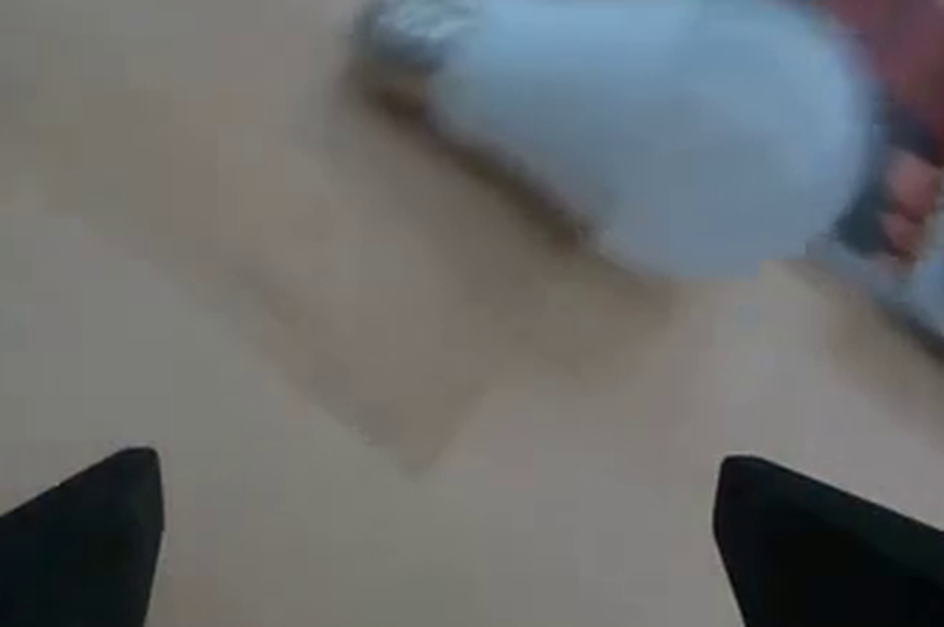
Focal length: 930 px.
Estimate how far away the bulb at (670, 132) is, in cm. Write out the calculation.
Actual size ≈ 8.3 cm
Edges: (435, 122), (872, 142)
Size in the image = √((872 − 435)² + (142 − 122)²) = 437 px
Depth = focal length × actual size ÷ size in the image = 930 × 8.3 ÷ 437 = 17.7 cm
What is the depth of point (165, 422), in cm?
16.3
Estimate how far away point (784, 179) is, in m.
0.163
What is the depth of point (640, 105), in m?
0.167
